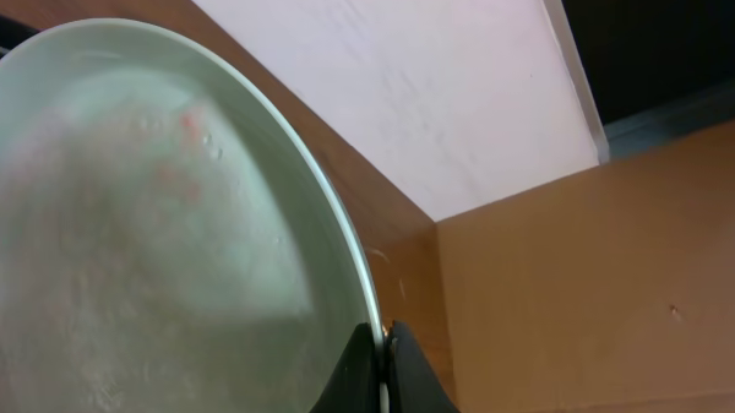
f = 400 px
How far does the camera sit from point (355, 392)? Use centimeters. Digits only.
6.4
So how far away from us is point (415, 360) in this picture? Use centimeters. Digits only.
7.4
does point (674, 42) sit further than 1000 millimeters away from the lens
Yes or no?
no
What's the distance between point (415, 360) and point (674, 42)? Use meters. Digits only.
0.750
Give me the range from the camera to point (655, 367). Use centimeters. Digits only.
57.2
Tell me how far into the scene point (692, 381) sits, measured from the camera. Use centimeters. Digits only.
54.3
